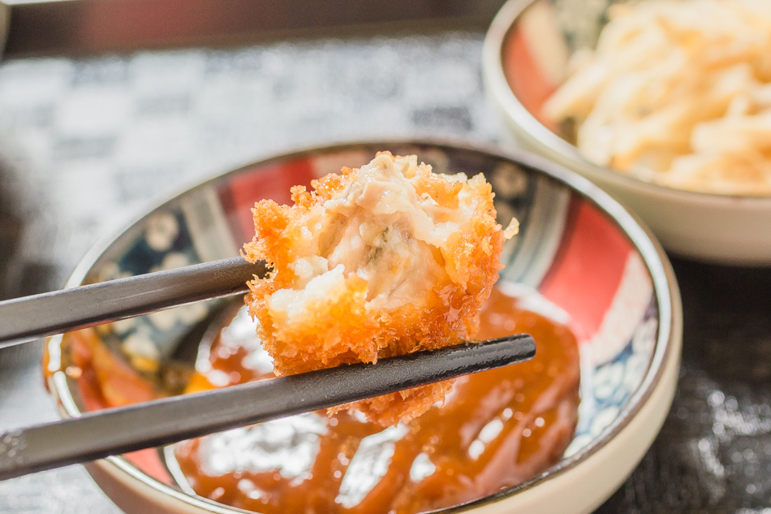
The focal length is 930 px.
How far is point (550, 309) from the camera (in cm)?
20.2
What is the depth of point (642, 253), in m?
0.176
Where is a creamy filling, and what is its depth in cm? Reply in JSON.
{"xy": [374, 241], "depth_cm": 13.7}
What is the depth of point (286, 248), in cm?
13.5
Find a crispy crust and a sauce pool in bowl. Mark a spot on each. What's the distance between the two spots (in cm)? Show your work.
Crispy crust: pixel (348, 294), depth ≈ 12.8 cm
Sauce pool in bowl: pixel (401, 454), depth ≈ 16.7 cm
Gap in the image plane ≈ 3.1 cm
Depth gap = 16.7 - 12.8 = 3.9 cm
Straight-line distance = √(gap in the image plane² + depth gap²) = √(3.1² + 3.9²) = 5.0 cm
